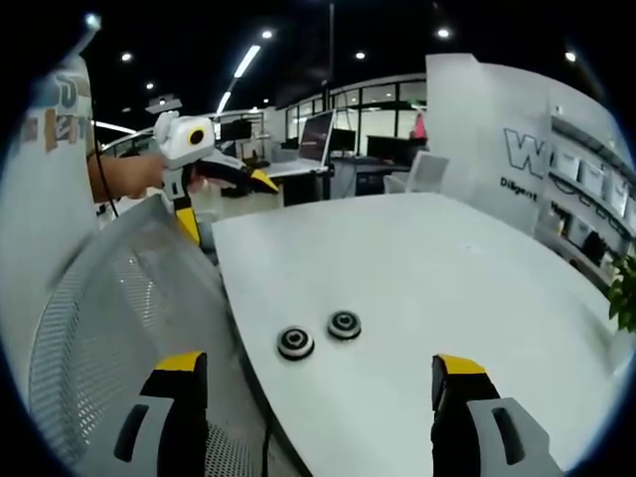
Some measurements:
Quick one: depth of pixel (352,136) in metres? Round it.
Roughly 2.45 meters
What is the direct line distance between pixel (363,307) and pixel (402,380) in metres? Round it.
Roughly 0.13 meters
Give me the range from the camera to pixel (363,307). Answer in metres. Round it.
Roughly 0.30 meters
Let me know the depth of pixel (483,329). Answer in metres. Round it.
Roughly 0.25 meters
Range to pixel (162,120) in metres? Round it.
Roughly 0.17 meters
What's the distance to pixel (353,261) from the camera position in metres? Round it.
Roughly 0.41 meters
